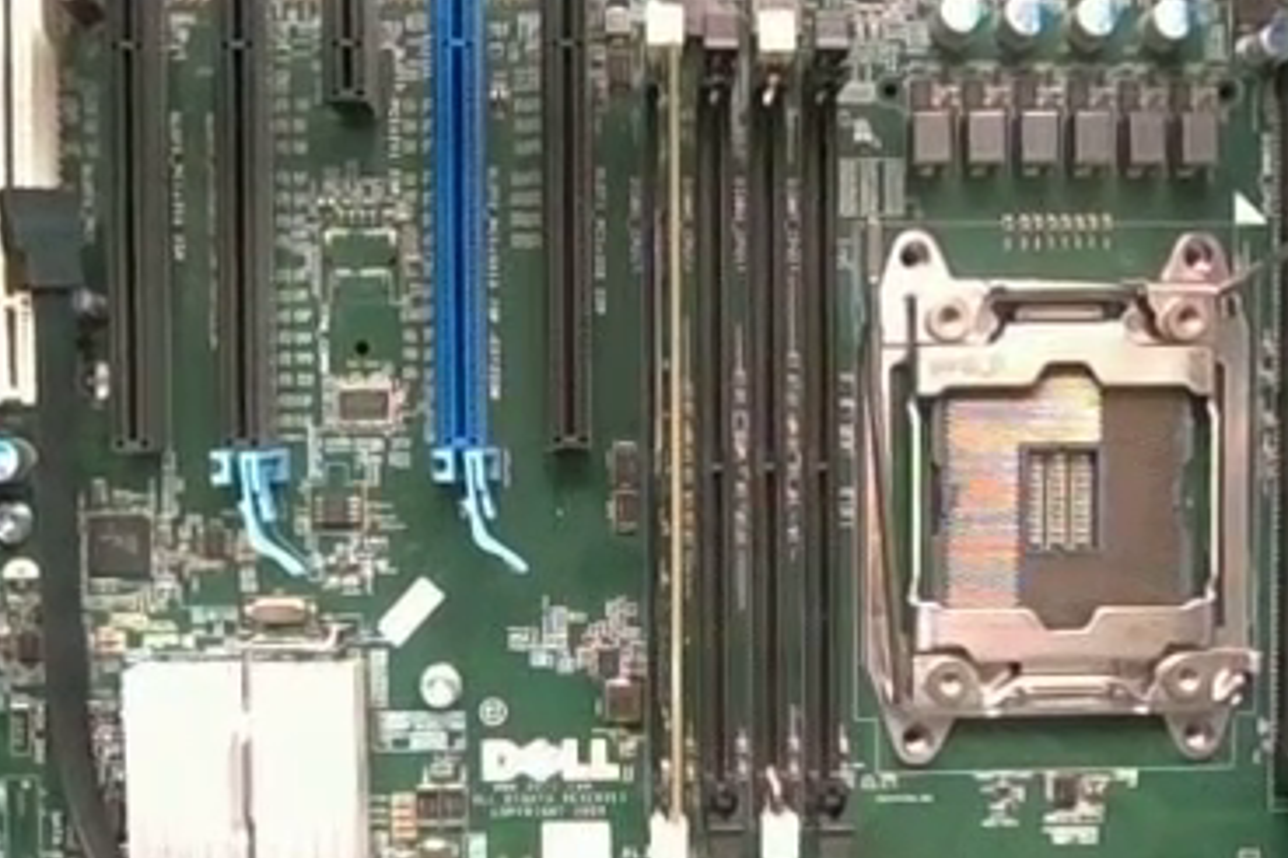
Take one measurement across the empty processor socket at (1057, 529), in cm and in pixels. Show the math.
Real size: about 8.3 cm
Opposite edges: (1055, 283), (1060, 714)
Size in pixels = sqrt((1060 - 1055)^2 + (714 - 283)^2) = 431 px
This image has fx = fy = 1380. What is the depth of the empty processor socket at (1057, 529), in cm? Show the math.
Depth = focal length * real size / size in pixels = 1380 * 8.3 / 431 = 26.6 cm
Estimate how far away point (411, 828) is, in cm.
27.0
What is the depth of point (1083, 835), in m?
0.274
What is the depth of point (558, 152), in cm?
26.3
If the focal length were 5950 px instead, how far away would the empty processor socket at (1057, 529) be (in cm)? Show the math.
Depth = focal length * real size / size in pixels = 5950 * 8.3 / 431 = 114.6 cm
